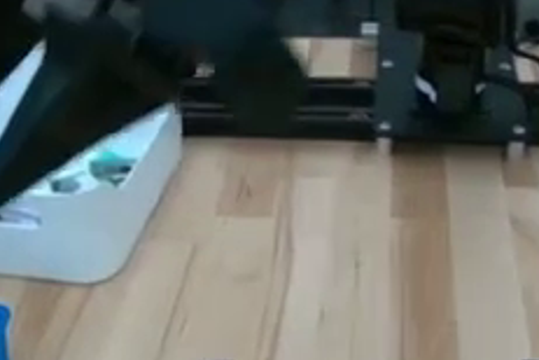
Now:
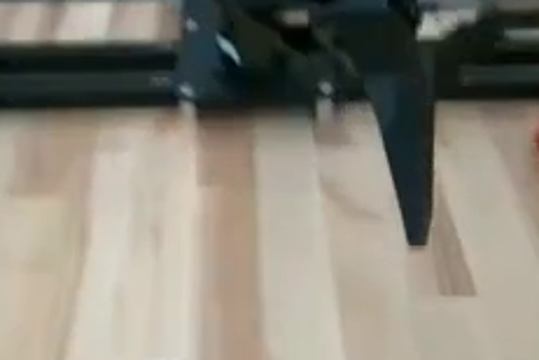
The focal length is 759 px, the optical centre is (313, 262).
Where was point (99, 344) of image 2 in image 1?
[304, 356]
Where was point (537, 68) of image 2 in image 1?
out of view
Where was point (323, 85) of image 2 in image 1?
[517, 128]
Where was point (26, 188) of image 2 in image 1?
[236, 208]
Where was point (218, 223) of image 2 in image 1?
[412, 252]
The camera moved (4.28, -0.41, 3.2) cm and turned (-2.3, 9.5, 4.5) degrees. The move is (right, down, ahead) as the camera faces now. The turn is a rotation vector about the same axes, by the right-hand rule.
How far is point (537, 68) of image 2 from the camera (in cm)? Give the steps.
Match in image 1: out of view, so can't triangulate
Depth ≈ 63.3 cm
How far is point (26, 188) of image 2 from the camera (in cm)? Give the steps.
Match in image 1: (236, 208)
Lens distortion: small
Without the rotation = (236, 208) rotated by (2.3, -9.5, -4.5) degrees = (100, 187)
Shift in x = 100 − 26 = 74 px
Pixels from centre = 100 − 313 = -213 px
Depth = (focal length × move right − pixels from centre × move ahead) ÷ shift = (759 × 4.28 − (-213) × 3.2) ÷ 74 = (3248.52 − (-681.6)) ÷ 74 = 3930.12 ÷ 74 = 53.1 cm
